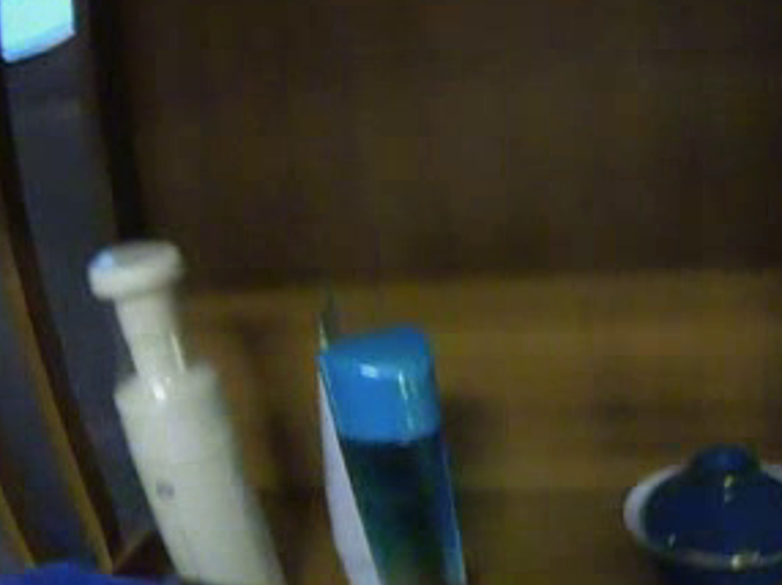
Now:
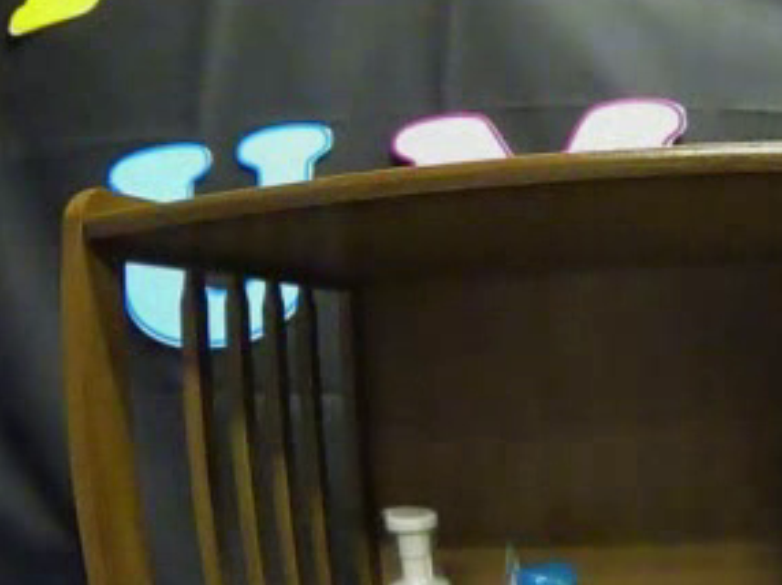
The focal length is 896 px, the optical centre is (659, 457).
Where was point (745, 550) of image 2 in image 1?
[763, 286]
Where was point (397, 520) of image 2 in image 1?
[115, 275]
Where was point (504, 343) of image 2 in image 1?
out of view
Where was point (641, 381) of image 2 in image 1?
[574, 0]
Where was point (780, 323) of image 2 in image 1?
out of view
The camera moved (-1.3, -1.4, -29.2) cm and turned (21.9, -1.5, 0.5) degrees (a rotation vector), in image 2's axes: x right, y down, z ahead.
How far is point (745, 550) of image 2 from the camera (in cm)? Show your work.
In image 1: (763, 286)
Lens distortion: too large to triangulate
Depth by eye ≈ 69.1 cm
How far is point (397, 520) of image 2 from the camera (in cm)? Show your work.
In image 1: (115, 275)
Lens distortion: too large to triangulate
Depth by eye ≈ 56.6 cm
